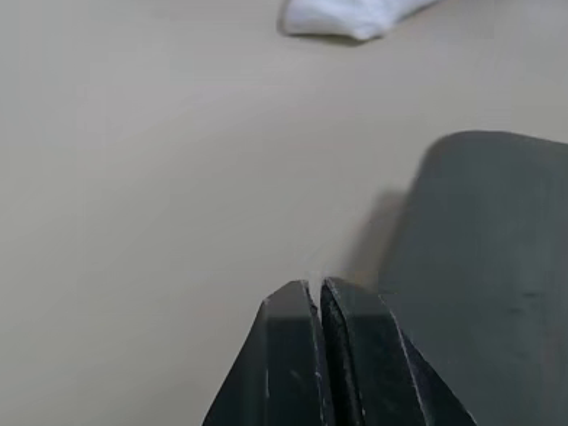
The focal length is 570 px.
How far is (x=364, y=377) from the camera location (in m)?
0.066

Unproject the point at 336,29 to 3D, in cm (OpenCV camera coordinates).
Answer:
(2.6, -8.9, 28.7)

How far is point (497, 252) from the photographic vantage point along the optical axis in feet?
0.477

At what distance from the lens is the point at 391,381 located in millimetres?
66

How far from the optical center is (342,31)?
28.5 cm

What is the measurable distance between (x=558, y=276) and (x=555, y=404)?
36mm

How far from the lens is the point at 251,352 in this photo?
0.235 feet

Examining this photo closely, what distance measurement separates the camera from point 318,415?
0.206ft

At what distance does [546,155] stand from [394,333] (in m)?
0.119

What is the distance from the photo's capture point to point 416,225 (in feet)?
0.494

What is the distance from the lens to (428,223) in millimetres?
151

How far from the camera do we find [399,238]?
14.8 centimetres

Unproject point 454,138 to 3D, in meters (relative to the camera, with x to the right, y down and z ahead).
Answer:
(0.052, -0.023, 0.180)

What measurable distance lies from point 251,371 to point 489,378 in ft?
0.234

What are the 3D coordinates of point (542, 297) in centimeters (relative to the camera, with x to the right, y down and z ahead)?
(6.0, 2.0, 13.5)
